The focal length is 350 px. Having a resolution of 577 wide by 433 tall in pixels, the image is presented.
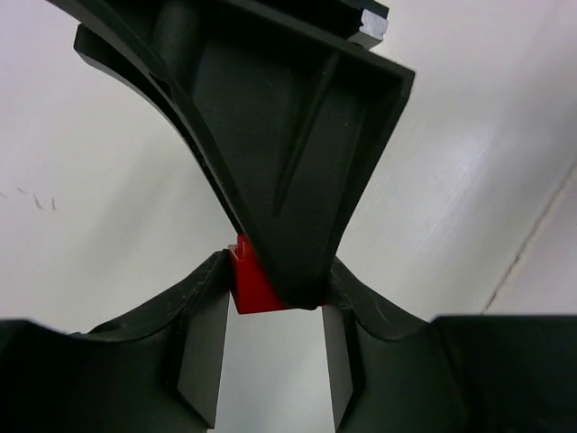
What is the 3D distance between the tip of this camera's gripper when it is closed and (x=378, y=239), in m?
0.258

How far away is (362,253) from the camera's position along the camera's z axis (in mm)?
386

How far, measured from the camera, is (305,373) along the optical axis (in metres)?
0.389

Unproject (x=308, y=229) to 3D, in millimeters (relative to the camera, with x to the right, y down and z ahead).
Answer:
(5, 4, 111)

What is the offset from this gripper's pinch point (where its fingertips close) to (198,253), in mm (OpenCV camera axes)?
(-94, 20, 233)

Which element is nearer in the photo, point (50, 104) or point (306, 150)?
point (306, 150)

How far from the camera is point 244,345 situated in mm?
386

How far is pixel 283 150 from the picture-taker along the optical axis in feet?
0.340

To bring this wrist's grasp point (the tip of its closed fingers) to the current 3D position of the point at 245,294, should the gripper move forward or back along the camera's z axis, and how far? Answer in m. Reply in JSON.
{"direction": "back", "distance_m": 0.033}

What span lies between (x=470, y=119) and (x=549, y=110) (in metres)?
0.090

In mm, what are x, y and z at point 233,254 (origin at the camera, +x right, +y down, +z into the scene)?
(-21, 14, 128)

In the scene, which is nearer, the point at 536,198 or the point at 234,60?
the point at 234,60

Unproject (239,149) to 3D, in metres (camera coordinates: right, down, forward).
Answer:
(-0.015, -0.019, 0.100)

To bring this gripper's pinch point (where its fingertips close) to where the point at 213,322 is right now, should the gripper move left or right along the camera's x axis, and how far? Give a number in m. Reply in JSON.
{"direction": "left", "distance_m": 0.018}

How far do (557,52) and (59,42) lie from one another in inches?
21.28

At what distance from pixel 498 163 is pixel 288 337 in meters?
0.300

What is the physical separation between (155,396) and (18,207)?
41.4cm

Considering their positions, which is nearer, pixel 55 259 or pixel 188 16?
pixel 188 16

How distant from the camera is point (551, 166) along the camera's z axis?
15.27 inches

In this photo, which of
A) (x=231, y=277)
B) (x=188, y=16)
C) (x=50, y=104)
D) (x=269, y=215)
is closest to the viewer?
(x=188, y=16)

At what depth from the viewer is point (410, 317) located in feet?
0.258

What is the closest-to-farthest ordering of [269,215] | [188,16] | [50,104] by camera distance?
[188,16] < [269,215] < [50,104]

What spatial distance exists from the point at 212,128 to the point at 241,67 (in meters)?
0.018

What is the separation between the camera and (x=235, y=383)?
38.7cm

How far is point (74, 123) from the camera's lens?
375 mm

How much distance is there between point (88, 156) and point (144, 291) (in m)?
0.157

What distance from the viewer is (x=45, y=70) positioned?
0.373m
